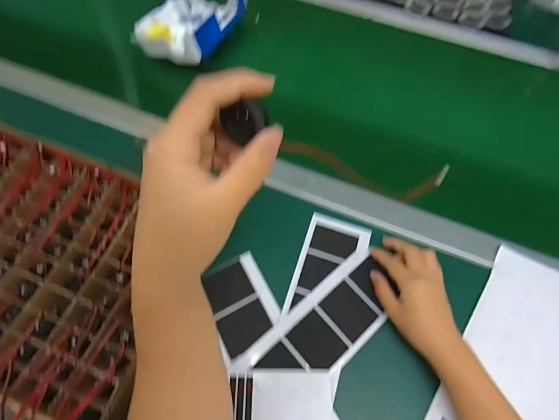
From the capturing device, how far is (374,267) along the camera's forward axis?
1.306 feet

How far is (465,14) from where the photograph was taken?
0.646 meters

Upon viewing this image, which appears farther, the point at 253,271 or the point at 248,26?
the point at 248,26

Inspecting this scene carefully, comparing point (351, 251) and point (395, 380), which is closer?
point (395, 380)

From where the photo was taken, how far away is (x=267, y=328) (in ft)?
1.199

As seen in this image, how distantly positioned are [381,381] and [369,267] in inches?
5.01

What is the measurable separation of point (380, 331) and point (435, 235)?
148 mm

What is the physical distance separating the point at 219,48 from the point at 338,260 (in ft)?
1.330

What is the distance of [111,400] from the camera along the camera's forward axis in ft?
0.977

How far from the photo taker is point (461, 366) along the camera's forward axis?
314mm

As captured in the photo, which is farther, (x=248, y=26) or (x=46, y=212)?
(x=248, y=26)

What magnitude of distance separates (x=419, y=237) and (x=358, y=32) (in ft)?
1.454

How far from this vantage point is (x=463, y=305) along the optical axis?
1.255 ft

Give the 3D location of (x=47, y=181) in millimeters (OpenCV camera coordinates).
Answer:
(-287, -34, 394)

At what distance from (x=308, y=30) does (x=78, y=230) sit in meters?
0.527

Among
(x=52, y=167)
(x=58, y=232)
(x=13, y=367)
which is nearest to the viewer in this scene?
(x=13, y=367)

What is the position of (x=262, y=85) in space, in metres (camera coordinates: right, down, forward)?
(-0.009, -0.068, 0.174)

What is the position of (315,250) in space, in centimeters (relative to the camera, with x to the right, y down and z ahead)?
(4.8, 5.4, 41.1)

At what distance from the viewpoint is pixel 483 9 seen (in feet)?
2.150

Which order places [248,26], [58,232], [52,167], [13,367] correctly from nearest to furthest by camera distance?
[13,367], [58,232], [52,167], [248,26]

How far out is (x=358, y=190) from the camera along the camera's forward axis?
44.5 centimetres

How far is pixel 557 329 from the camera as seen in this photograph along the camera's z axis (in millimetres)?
359

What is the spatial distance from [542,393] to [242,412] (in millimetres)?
325
